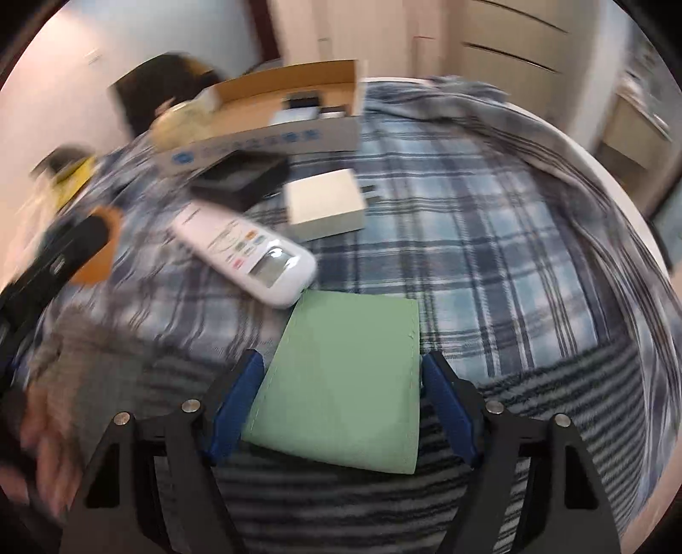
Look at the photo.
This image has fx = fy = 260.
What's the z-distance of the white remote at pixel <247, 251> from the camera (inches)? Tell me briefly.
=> I'd estimate 6.1 inches.
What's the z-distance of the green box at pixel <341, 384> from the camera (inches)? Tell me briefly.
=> I'd estimate 4.3 inches.
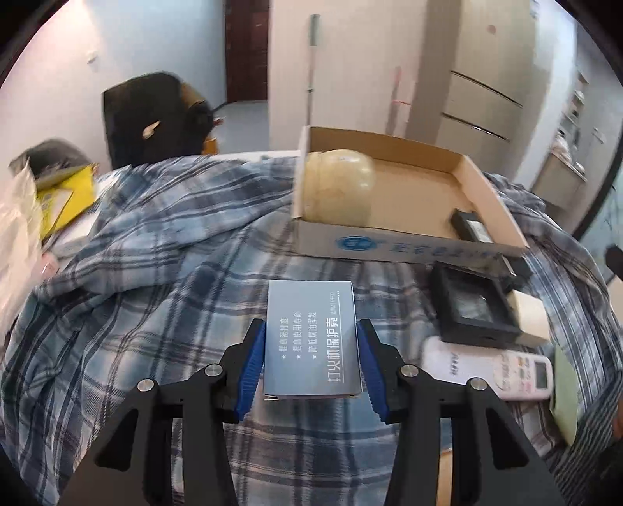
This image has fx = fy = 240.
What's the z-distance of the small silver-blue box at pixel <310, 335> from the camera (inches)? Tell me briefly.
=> I'd estimate 4.4 inches.
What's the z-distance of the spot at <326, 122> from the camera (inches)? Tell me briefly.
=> I'd estimate 54.2 inches.
